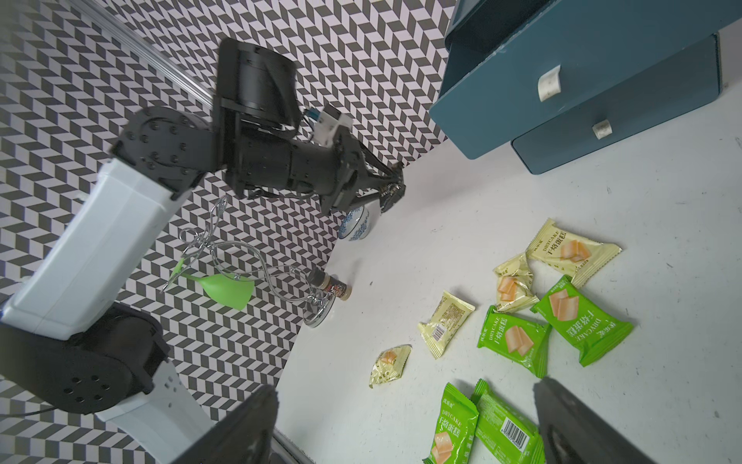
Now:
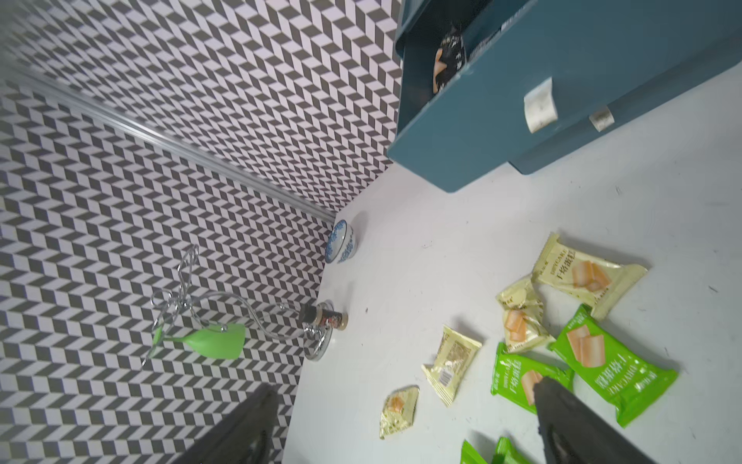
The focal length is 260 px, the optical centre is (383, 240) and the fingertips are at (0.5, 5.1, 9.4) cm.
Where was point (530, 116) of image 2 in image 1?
[541, 89]
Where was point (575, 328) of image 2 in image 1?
[556, 291]
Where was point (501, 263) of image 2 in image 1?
[501, 245]
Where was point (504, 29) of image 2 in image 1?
[532, 22]
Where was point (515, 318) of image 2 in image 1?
[507, 282]
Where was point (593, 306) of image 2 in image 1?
[573, 275]
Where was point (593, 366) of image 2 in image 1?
[566, 320]
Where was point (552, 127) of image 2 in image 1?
[557, 104]
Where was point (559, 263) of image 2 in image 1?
[551, 242]
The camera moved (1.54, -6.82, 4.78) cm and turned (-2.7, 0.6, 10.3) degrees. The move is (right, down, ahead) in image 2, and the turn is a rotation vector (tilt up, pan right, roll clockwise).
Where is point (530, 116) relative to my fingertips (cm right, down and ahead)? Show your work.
Same point in image 1: (541, 89)
Lens distortion: small, but non-square pixels can throw off triangulation
Estimated depth ≈ 13.7 cm
Right of the camera ≈ 7.7 cm
Down from the camera ≈ -6.1 cm
From the fingertips = (right, down, depth) - fingertips = (7.7, -6.1, 13.7) - (0.5, 5.1, 9.4) = (7.2, -11.2, 4.3) cm
Is that point where the fingertips would close? no
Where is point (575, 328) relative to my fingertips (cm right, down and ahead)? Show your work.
Same point in image 1: (556, 291)
Lens distortion: small
Without the rotation = (556, 291) rotated by (2.7, -0.6, -10.3) degrees = (556, 247)
Disparity in y = 247 - 328 = -81 px
Pixels from centre = 247 - 240 = 7 px
Depth = (focal length · move down - pixels from centre · move ahead) / disparity = (260 · (-6.82) - 7 · 4.78) / (-81) = (-1773.2 - 33.46) / (-81) = -1806.66 / (-81) = 22.3 cm
Right of the camera ≈ 16.4 cm
Down from the camera ≈ 7.0 cm
From the fingertips = (right, down, depth) - fingertips = (16.4, 7.0, 22.3) - (0.5, 5.1, 9.4) = (15.9, 1.9, 12.9) cm
Is that point where the fingertips would close? no
